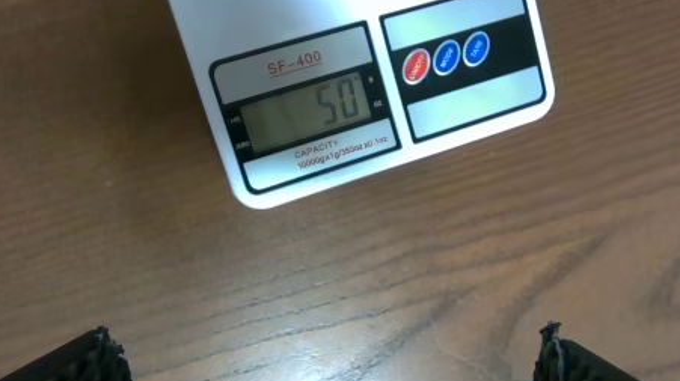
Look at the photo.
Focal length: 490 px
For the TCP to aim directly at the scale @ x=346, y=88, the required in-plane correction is 0.005 m to the right and 0.022 m up.
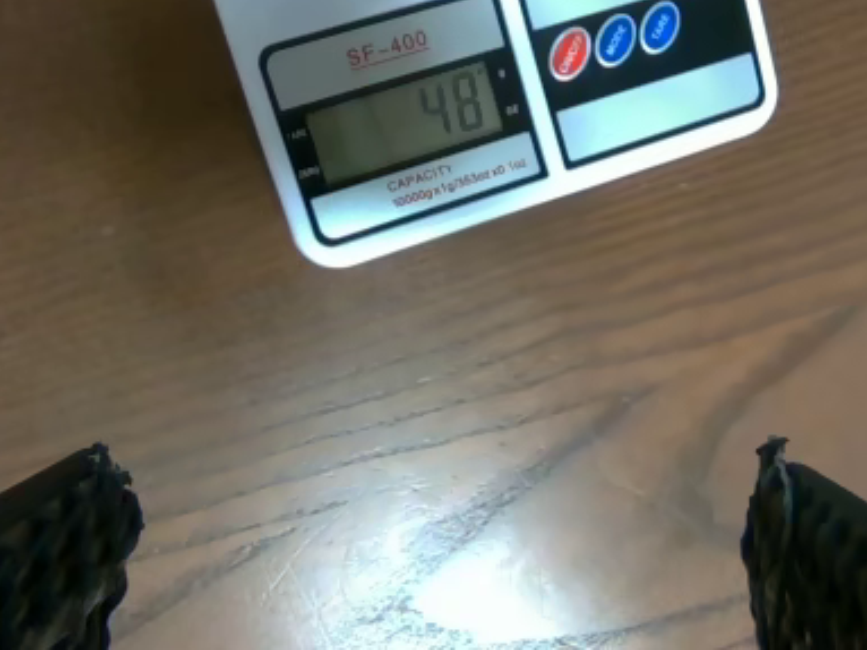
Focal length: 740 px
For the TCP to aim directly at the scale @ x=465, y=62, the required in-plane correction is 0.005 m to the right and 0.028 m up.
